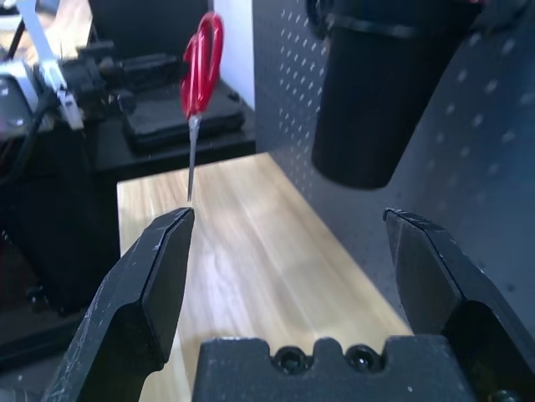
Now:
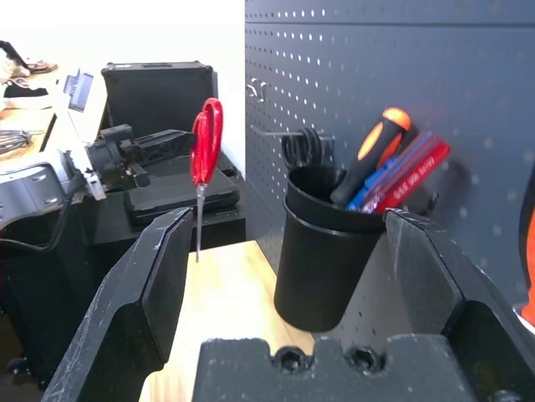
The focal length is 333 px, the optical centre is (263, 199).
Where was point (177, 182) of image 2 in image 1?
[177, 105]
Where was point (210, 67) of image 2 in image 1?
out of view
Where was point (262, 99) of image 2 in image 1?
out of view
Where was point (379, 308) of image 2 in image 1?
[423, 179]
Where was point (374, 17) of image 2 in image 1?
out of view
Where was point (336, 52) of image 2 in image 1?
out of view
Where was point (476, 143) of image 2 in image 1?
out of view
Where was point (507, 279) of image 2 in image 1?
out of view
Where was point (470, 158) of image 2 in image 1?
out of view
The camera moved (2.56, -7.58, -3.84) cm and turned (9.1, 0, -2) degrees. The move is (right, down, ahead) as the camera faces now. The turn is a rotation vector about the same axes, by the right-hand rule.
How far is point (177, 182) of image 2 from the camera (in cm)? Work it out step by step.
Match in image 1: (177, 105)
Lens distortion: small
Corrected for the turn = (177, 105) rotated by (-9.1, 0, 2) degrees = (182, 157)
Parallax in y = 157 - 182 = -25 px
Pixels from centre = 157 - 199 = -42 px
Depth = (focal length * move down - pixels from centre * move ahead) / parallax = (333 * (-7.58) - (-42) * (-3.84)) / (-25) = (-2524.14 - 161.28) / (-25) = -2685.42 / (-25) = 107.4 cm
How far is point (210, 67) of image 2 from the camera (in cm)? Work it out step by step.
Match in image 1: out of view, so can't triangulate
Depth: about 143.5 cm
